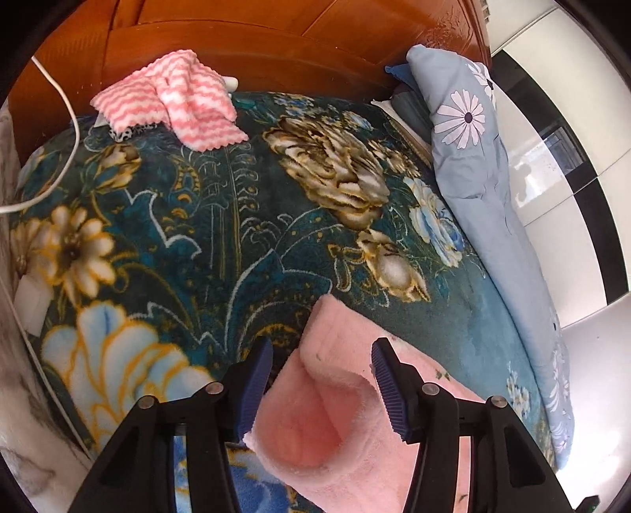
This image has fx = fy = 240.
What is the distance between the camera and the spot at pixel x=206, y=215 (inches)? Number only. 7.0
What's the depth of the spot at pixel x=191, y=100 in this frame (inches)? Number only. 6.9
which one is more distant the spot at pixel x=235, y=130 or the spot at pixel x=153, y=275 spot at pixel x=235, y=130
So how far away from us is the spot at pixel x=179, y=161 in this picture (inches)? Number only. 7.1
Estimate the true distance between the spot at pixel x=206, y=215 and the spot at pixel x=296, y=270. Use inches. Number only. 3.6
Could you estimate how far the spot at pixel x=219, y=184 is from the camera (inches)? Number only. 7.8
Roughly how far is the spot at pixel x=179, y=161 from the spot at pixel x=219, y=184 in the actual scene (inches)? Number only. 1.9
